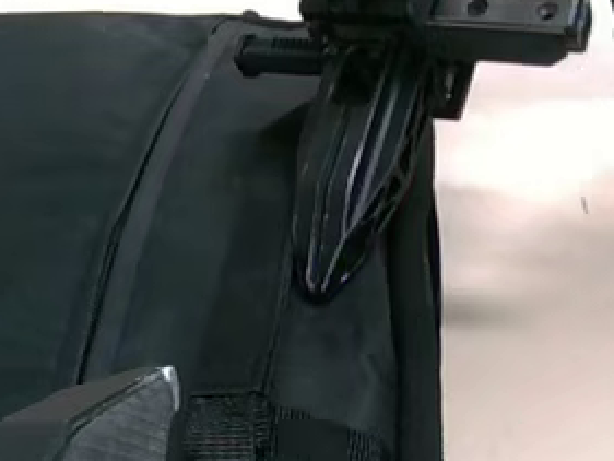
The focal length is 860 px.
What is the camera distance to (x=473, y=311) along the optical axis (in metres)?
0.295

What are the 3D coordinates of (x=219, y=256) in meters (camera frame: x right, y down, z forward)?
(-0.027, 0.009, 0.274)

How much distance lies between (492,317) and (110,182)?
141mm

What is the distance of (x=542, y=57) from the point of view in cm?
24.6

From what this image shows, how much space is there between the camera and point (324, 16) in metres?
0.266

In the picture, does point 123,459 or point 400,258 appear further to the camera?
point 400,258

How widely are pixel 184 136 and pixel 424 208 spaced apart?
97 millimetres

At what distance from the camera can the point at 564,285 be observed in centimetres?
30.1

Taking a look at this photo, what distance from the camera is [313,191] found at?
0.852 ft

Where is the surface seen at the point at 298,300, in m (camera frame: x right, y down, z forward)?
(-0.002, 0.021, 0.257)

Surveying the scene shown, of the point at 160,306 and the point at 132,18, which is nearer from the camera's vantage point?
the point at 160,306

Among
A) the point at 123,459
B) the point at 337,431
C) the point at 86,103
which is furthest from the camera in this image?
the point at 86,103

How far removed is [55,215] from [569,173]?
0.642 feet

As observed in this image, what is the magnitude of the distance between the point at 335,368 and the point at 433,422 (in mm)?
32

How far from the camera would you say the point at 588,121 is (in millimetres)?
367

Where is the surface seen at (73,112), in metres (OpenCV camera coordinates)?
(-0.090, -0.045, 0.349)

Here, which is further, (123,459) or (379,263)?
(379,263)

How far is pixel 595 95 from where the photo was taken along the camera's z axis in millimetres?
381

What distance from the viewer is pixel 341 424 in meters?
0.227

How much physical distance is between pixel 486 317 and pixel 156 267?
0.364 feet

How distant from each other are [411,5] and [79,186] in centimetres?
13.5

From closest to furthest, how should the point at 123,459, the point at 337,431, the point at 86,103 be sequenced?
the point at 123,459
the point at 337,431
the point at 86,103

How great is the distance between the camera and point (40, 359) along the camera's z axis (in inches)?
10.13
